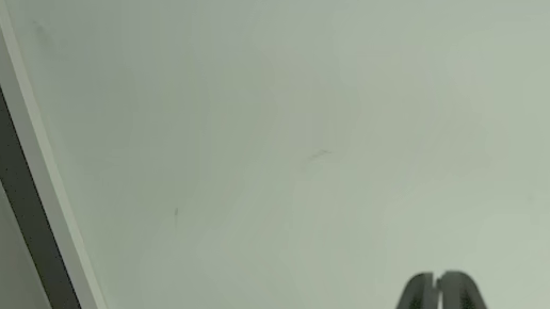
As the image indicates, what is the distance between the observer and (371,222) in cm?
60.3

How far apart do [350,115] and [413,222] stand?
14.1 cm

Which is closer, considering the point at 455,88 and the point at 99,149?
the point at 455,88

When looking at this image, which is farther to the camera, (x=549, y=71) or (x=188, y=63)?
(x=188, y=63)

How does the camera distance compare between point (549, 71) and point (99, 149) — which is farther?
point (99, 149)

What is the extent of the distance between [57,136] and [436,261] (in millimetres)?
450

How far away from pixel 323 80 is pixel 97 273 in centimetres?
39.1

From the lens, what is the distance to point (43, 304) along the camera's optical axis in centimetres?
74.0

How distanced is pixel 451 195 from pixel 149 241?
37.0cm

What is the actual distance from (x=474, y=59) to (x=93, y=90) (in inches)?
15.97

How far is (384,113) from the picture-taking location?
56.1 cm

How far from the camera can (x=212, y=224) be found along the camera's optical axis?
660 mm

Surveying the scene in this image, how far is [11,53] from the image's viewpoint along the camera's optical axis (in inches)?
25.35

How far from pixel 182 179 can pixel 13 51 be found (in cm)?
20.6

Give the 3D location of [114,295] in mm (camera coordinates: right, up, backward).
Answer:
(-204, -185, -734)

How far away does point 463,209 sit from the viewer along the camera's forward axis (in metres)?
0.567

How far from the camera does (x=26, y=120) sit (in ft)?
2.177

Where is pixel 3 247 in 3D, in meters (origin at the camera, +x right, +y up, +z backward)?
(-0.307, -0.112, -0.693)

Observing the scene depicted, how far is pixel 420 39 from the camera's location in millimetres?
528

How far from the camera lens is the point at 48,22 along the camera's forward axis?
2.078 feet

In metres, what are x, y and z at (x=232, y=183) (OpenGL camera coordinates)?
(-0.045, -0.034, -0.635)
